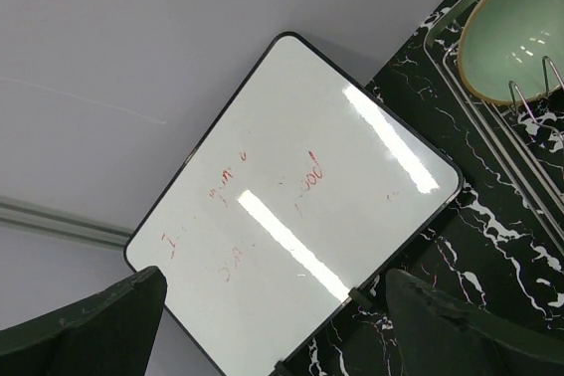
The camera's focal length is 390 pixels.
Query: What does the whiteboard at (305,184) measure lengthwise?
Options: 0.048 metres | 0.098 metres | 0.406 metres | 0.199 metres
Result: 0.406 metres
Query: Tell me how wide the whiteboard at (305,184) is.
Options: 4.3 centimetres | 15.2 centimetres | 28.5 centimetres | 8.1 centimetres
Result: 28.5 centimetres
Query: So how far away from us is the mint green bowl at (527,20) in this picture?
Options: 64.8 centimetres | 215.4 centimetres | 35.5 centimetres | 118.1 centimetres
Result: 35.5 centimetres
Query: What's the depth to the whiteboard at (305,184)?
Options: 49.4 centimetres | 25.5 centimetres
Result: 49.4 centimetres
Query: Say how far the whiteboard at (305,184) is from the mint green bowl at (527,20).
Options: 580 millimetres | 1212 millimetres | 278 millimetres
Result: 278 millimetres
